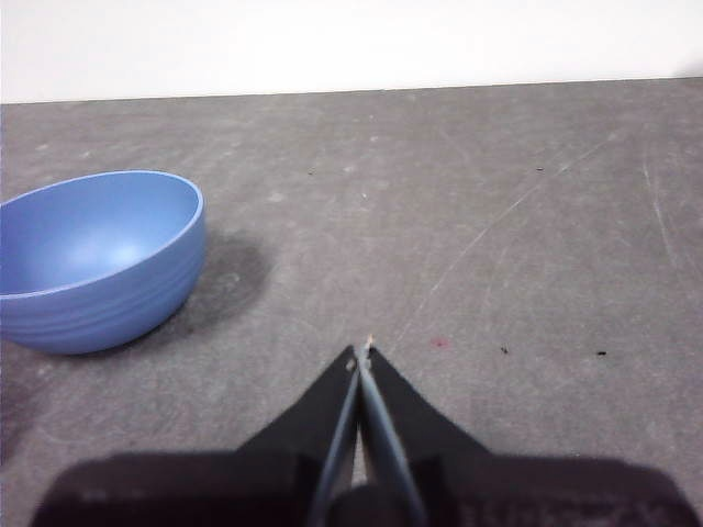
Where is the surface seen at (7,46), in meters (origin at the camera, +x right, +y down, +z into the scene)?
(-0.548, -0.335, 0.764)

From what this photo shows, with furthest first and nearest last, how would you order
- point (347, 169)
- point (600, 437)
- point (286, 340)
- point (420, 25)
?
point (420, 25)
point (347, 169)
point (286, 340)
point (600, 437)

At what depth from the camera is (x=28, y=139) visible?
0.66 metres

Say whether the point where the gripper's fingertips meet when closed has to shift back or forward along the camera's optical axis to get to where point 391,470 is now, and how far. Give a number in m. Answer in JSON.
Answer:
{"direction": "back", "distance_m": 0.037}

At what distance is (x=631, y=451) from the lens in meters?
0.23

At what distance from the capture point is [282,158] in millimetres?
547

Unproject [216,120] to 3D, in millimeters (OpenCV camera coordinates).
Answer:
(-194, -192, 673)

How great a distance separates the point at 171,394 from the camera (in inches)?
10.95

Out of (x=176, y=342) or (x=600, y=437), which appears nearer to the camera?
(x=600, y=437)

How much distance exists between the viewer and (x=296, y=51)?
0.73m

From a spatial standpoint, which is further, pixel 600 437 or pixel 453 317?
pixel 453 317

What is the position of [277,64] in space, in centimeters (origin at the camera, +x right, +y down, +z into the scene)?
(-12.3, -29.5, 74.0)

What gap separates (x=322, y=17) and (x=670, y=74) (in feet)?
1.61

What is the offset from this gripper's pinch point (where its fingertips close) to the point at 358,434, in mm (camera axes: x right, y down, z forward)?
(-1, 14, 2)

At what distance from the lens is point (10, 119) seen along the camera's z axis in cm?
74.5

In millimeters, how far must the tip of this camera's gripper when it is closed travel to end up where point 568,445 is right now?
158

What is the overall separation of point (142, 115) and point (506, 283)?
0.60 metres

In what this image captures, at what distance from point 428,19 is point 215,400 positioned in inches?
23.92

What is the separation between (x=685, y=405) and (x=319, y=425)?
23.7 centimetres

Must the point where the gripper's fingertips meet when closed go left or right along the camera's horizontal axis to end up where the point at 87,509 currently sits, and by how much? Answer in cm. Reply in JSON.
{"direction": "left", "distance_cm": 3.0}

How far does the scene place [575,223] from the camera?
0.39 meters

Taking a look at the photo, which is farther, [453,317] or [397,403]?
[453,317]

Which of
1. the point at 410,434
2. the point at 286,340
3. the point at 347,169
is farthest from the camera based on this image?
the point at 347,169

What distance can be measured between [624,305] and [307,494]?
0.30 metres

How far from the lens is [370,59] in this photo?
0.72 m

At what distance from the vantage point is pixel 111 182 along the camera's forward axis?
359 mm

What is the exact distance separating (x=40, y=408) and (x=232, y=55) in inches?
23.84
